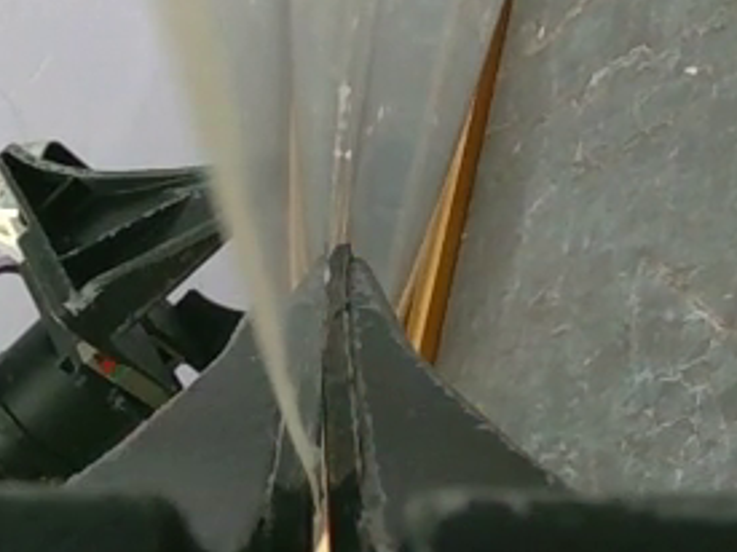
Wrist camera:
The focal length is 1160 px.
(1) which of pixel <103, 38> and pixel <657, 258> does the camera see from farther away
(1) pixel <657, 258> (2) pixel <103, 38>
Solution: 2
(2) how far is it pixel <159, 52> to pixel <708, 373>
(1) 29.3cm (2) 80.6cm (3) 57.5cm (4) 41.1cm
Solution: 3
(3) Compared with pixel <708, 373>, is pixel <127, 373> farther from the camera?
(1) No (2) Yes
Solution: 2
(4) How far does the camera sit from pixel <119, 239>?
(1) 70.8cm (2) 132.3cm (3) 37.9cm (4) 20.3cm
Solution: 3
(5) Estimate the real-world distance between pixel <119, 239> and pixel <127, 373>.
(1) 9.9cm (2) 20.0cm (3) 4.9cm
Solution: 3
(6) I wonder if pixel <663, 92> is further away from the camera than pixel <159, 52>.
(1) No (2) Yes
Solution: 1
